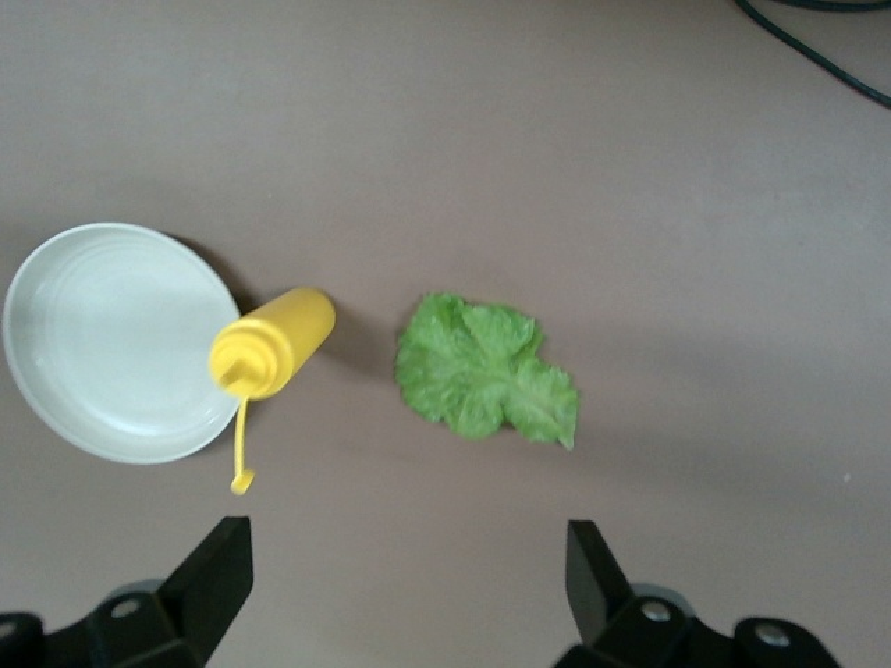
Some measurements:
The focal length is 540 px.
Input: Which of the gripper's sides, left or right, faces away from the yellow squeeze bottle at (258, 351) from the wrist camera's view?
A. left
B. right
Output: B
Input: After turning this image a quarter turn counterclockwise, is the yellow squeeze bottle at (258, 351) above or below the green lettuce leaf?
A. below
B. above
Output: A
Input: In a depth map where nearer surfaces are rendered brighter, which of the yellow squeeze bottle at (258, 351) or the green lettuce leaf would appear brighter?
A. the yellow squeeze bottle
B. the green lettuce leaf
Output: A
